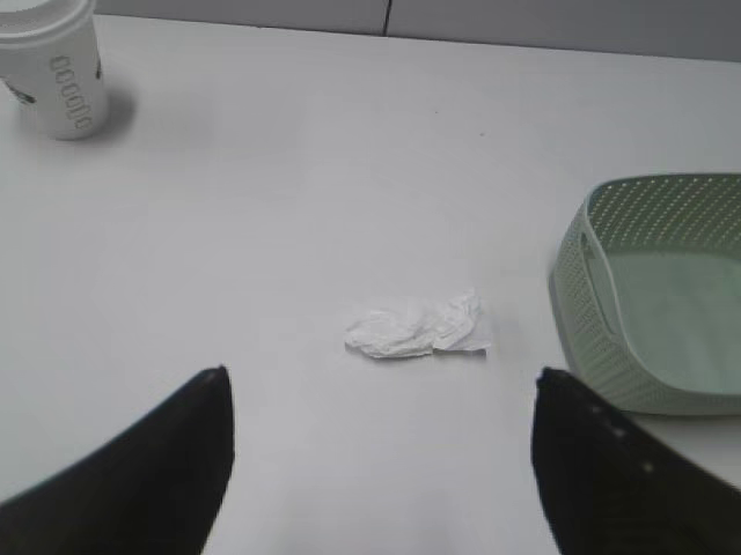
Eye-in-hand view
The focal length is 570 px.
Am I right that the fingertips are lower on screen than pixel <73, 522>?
no
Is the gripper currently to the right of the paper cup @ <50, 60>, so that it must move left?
yes
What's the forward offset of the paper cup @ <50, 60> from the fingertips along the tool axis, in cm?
30.2
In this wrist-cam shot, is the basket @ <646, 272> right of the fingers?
yes
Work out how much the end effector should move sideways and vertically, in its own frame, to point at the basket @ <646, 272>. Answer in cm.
right 21.9, then down 10.0
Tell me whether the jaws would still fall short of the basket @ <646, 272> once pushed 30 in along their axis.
no
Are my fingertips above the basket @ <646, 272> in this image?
no
